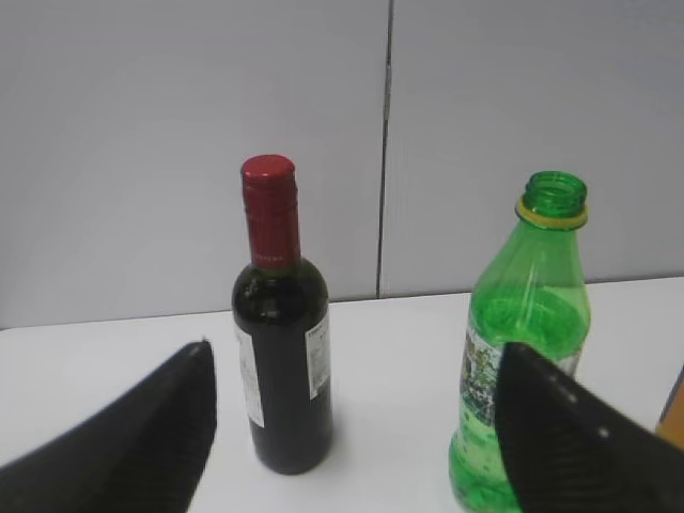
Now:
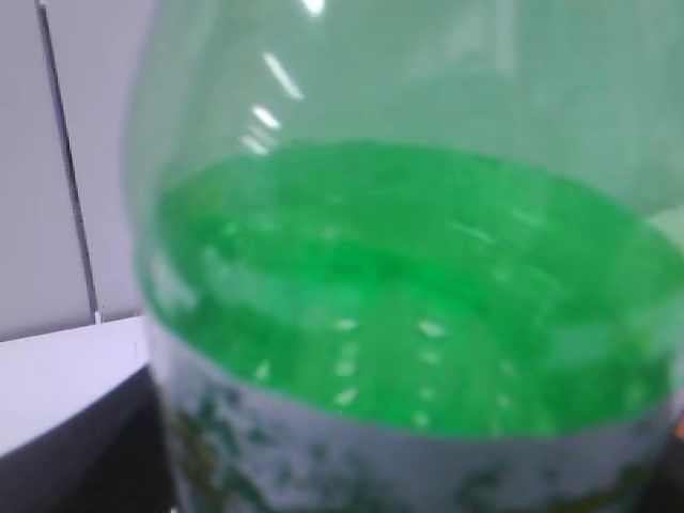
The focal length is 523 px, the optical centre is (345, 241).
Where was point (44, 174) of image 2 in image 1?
[365, 250]
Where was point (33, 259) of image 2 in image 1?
[354, 285]
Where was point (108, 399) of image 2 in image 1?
on the gripper
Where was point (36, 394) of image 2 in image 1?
[367, 350]
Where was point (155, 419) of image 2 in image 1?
on the gripper
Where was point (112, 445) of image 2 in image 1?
on the gripper
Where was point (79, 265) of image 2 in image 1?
[371, 289]
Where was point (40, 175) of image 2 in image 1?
[364, 250]
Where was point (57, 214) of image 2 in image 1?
[367, 266]
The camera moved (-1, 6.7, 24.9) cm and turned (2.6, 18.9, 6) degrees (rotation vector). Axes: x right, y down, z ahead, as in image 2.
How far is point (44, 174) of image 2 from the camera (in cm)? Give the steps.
In image 1: (365, 250)
Lens distortion: small
Corrected for the turn = (365, 250) rotated by (-2.6, -18.9, -6) degrees = (190, 282)
Parallax in x = 190 - 44 = 146 px
Pixels from centre = 190 - 345 = -155 px
Depth = (focal length * move right - pixels from centre * move ahead) / parallax = (523 * (-1) - (-155) * 24.9) / 146 = (-523 - (-3859.5)) / 146 = 3336.5 / 146 = 22.9 cm
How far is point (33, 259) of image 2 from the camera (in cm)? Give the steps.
In image 1: (354, 285)
Lens distortion: small
Corrected for the turn = (354, 285) rotated by (-2.6, -18.9, -6) degrees = (182, 320)
Parallax in x = 182 - 33 = 149 px
Pixels from centre = 182 - 345 = -163 px
Depth = (focal length * move right - pixels from centre * move ahead) / parallax = (523 * (-1) - (-163) * 24.9) / 149 = (-523 - (-4058.7)) / 149 = 3535.7 / 149 = 23.7 cm
